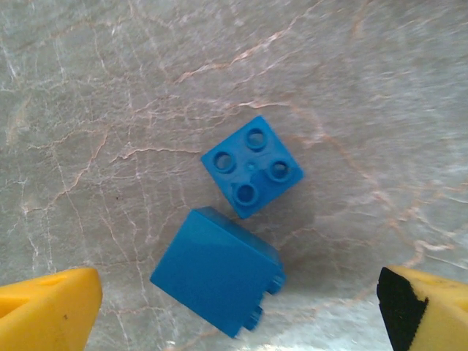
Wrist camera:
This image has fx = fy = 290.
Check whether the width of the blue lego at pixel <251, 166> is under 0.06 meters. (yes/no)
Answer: yes
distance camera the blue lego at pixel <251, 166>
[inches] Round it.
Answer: approximately 5 inches
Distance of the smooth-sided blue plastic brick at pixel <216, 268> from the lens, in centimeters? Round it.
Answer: approximately 10 centimeters
